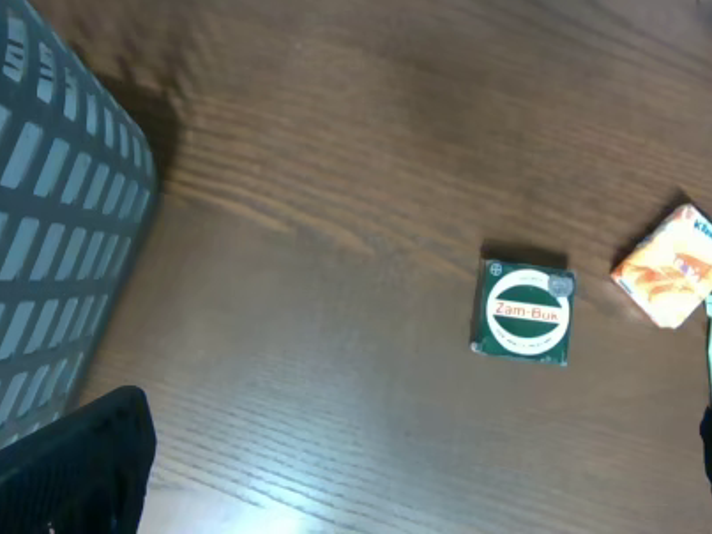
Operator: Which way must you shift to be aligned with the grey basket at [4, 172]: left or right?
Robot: Left
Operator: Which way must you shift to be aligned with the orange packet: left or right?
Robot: Right
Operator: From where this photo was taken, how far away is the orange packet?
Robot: 38.9 centimetres
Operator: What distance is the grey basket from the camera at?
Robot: 21.1 centimetres
